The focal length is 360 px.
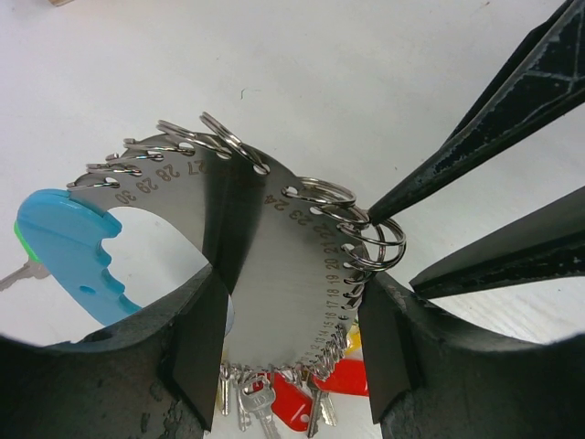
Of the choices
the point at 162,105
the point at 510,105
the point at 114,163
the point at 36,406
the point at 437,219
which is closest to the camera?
the point at 36,406

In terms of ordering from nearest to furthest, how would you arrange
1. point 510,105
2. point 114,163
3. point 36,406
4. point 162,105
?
point 36,406
point 510,105
point 114,163
point 162,105

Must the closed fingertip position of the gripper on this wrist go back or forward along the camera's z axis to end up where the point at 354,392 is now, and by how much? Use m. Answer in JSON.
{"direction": "forward", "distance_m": 0.077}

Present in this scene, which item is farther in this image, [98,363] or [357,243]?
[357,243]

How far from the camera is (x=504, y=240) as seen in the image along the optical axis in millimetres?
84

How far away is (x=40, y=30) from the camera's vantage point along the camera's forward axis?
324 mm

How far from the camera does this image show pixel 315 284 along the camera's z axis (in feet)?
0.393

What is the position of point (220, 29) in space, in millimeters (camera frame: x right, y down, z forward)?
(-66, -162, 304)

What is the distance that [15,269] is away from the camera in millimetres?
277

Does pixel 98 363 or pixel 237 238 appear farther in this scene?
pixel 237 238

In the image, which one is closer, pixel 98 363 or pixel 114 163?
pixel 98 363

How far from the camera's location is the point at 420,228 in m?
0.251

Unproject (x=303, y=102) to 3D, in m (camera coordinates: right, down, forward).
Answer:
(0.004, -0.091, 0.281)

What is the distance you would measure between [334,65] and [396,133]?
76 mm

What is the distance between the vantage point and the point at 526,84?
0.067m

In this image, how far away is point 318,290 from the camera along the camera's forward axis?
12.1cm

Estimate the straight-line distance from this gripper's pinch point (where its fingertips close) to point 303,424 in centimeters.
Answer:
13.9

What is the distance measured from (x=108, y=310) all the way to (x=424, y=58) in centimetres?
27.5

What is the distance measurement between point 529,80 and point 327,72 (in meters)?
0.236

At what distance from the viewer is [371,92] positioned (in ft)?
0.907

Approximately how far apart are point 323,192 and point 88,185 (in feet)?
0.220

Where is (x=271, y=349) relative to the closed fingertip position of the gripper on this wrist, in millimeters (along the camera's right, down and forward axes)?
(-9, 36, 0)

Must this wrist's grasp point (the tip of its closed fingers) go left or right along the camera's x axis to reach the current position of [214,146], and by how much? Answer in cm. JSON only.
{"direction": "left", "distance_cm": 1.9}

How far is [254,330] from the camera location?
0.142 metres

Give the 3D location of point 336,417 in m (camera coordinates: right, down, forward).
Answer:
(0.025, 0.129, 0.230)

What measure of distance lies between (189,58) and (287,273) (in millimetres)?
254
